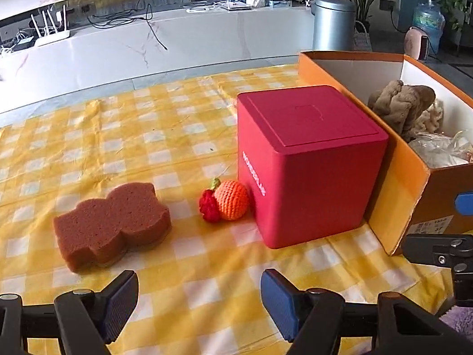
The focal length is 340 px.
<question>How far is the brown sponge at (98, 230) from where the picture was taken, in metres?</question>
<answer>0.320 metres</answer>
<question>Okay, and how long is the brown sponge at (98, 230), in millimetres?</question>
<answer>112 millimetres</answer>
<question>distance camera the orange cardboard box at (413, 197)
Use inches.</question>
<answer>10.1 inches</answer>
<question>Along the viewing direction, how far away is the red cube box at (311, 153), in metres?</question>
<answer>0.257 metres</answer>
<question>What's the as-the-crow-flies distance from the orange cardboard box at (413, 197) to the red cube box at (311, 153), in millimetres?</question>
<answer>108 millimetres</answer>
